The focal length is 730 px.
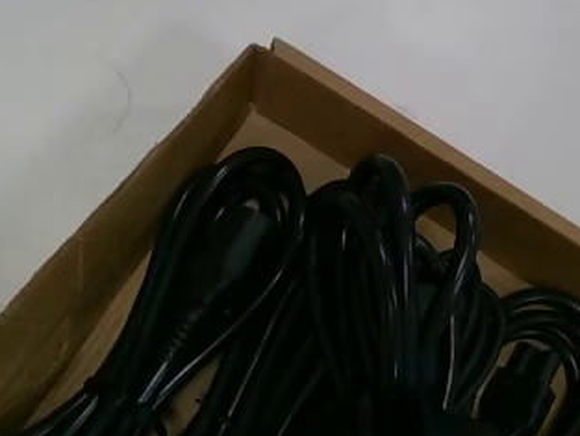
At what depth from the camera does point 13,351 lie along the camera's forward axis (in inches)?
8.88

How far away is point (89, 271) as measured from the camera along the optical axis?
0.240 m

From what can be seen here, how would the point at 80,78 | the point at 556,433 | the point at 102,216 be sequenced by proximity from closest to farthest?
the point at 102,216, the point at 556,433, the point at 80,78

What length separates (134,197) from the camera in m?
0.237

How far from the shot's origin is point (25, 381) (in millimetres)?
241

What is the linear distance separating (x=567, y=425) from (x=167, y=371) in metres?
0.144

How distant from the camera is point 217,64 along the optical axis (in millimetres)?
300

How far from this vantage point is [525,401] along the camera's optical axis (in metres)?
0.263

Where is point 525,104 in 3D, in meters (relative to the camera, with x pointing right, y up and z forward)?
(0.105, 0.050, 0.314)

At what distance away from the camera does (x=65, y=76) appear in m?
0.290

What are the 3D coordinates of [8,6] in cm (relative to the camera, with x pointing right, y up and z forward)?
(-11.3, 8.5, 29.4)

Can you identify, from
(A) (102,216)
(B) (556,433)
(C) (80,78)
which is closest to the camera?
(A) (102,216)

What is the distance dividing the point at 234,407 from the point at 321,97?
106 millimetres

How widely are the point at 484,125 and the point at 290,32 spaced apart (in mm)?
94

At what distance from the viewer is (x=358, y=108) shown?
244 millimetres

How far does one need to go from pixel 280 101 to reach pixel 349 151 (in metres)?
0.032

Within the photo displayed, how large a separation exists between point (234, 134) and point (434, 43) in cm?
10.2

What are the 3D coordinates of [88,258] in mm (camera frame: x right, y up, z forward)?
(-62, -12, 234)

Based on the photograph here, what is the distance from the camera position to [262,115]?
0.287 m

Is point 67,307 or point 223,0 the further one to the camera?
point 223,0

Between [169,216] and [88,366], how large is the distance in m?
0.058

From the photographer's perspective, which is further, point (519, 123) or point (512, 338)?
point (519, 123)
